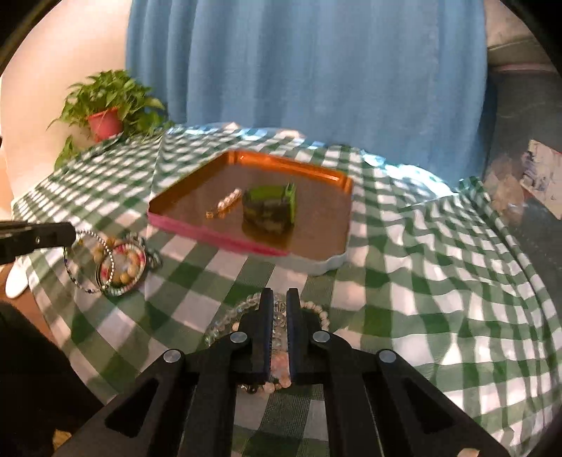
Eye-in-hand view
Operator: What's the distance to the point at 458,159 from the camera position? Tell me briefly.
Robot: The point at 458,159 is at a depth of 14.5 in.
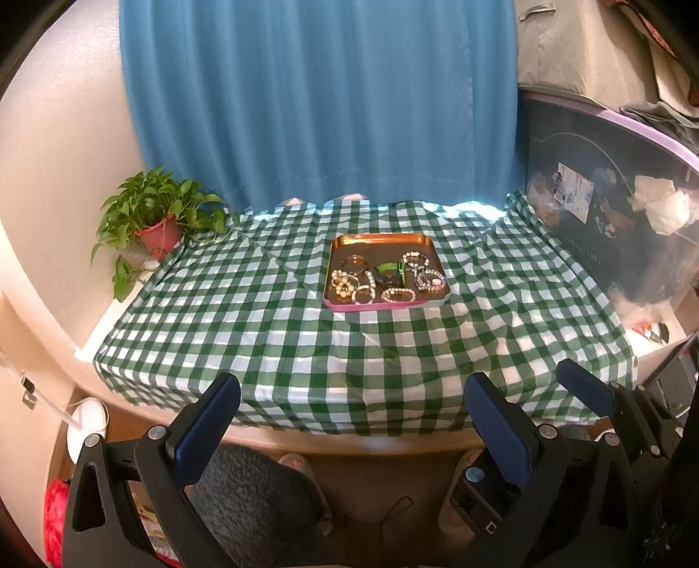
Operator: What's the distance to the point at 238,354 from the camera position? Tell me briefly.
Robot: The point at 238,354 is at a depth of 17.8 in.
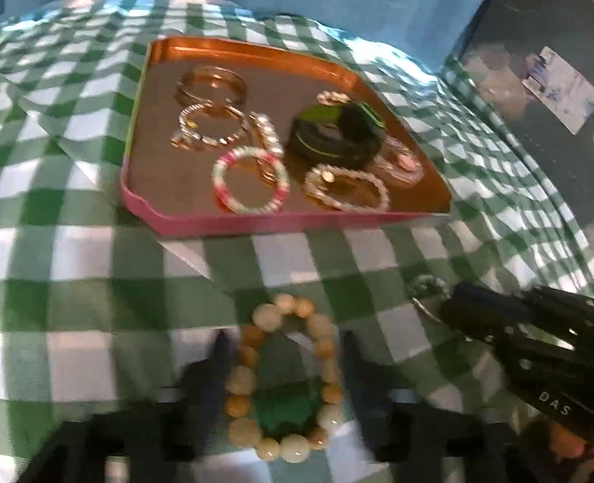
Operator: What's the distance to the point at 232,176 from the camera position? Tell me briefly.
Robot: The point at 232,176 is at a depth of 7.5 in.
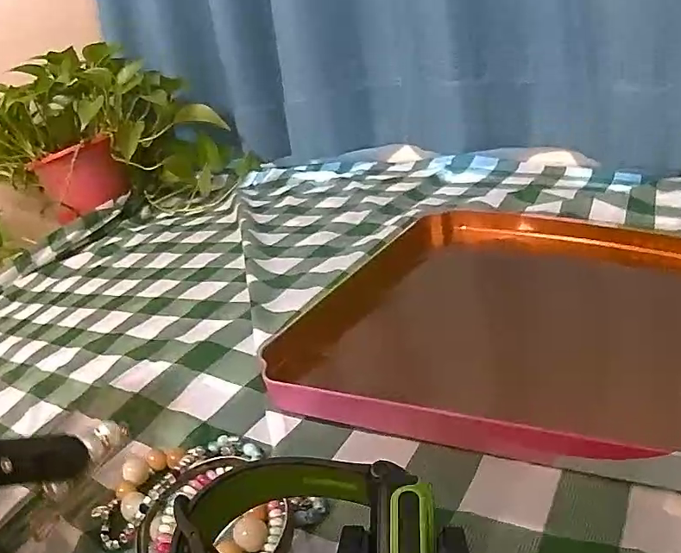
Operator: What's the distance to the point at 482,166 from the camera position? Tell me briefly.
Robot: The point at 482,166 is at a depth of 25.1 in.
